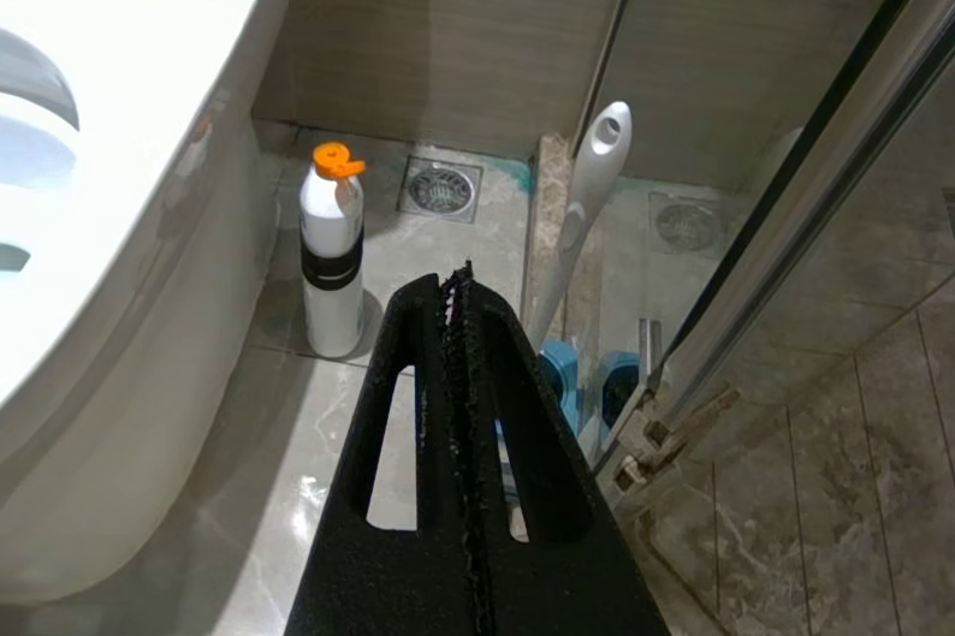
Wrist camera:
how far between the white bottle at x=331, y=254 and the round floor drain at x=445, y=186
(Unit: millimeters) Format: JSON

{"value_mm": 314}

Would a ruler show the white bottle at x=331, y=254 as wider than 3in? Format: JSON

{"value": false}

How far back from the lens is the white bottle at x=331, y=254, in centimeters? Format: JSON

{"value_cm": 67.8}

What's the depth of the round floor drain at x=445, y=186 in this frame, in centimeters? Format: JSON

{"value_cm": 94.4}

